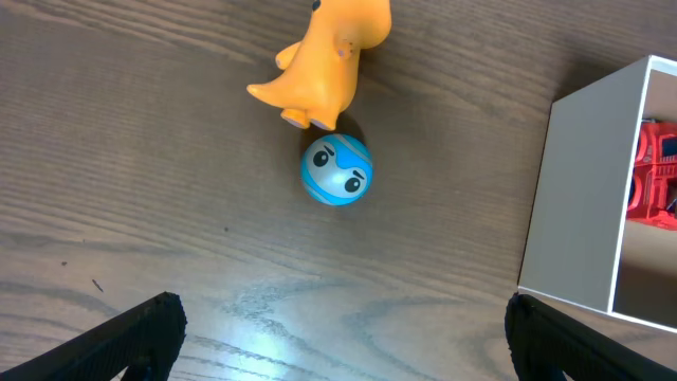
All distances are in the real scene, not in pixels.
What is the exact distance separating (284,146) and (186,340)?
189mm

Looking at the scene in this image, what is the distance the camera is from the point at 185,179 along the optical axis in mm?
305

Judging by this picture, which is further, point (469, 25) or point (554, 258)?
point (469, 25)

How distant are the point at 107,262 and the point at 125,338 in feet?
0.89

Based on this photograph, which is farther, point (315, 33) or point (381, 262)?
point (381, 262)

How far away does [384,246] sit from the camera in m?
0.31

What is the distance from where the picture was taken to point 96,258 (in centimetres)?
29.3

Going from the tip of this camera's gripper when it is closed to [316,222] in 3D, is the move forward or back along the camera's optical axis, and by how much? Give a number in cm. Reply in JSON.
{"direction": "forward", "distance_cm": 21.6}

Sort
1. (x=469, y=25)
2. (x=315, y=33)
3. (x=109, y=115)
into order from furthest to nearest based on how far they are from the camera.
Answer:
1. (x=469, y=25)
2. (x=109, y=115)
3. (x=315, y=33)

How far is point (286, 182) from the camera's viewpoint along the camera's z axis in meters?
0.31

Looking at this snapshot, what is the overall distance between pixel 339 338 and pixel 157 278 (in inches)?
6.57

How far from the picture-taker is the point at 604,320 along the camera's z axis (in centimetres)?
32.4

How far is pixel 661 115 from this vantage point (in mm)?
303

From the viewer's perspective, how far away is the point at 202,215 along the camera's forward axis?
30.3 centimetres

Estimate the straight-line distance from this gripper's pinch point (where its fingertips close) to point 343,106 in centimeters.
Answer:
21.0

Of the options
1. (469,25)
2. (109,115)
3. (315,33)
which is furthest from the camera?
(469,25)

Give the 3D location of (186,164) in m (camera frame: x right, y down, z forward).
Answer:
(-0.138, -0.024, 0.306)

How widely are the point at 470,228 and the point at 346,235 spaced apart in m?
0.12

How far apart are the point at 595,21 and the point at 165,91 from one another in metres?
0.43

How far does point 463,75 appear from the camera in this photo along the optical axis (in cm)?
33.6

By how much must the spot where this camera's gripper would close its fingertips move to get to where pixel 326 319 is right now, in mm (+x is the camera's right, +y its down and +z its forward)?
(-12, 80, 209)

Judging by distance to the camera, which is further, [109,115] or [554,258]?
[109,115]

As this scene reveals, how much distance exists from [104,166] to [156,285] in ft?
0.37

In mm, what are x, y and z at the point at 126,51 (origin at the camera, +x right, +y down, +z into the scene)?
(-197, -128, 311)

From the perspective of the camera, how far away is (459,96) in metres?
0.33

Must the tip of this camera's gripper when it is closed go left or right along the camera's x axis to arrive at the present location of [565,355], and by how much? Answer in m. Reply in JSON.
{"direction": "right", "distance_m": 0.050}

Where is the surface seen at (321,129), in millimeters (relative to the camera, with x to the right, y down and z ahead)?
(-19, -57, 319)
